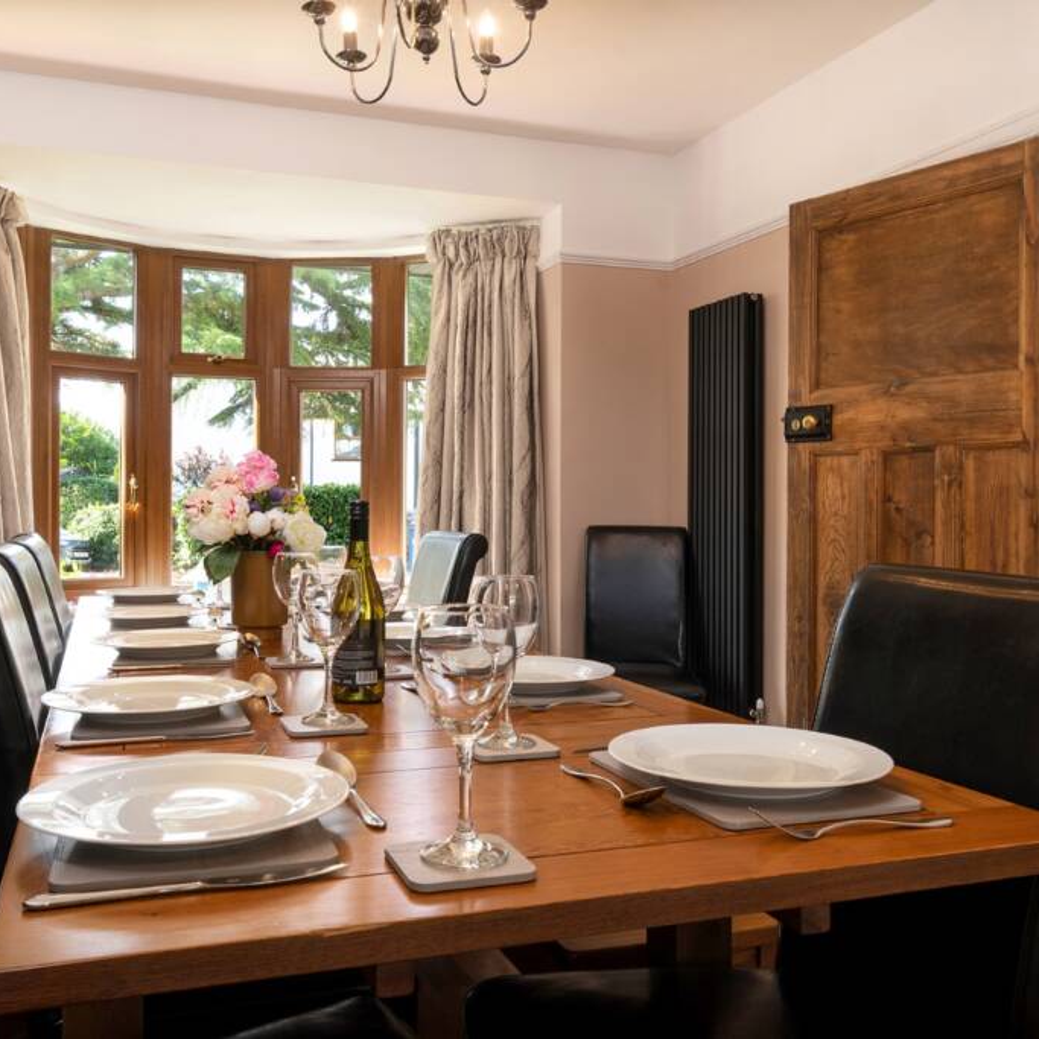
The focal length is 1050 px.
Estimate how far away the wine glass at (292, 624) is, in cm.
178.9
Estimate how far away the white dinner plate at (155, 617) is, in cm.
246.5
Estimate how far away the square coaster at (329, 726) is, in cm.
130.1
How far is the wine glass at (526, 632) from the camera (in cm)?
110.4
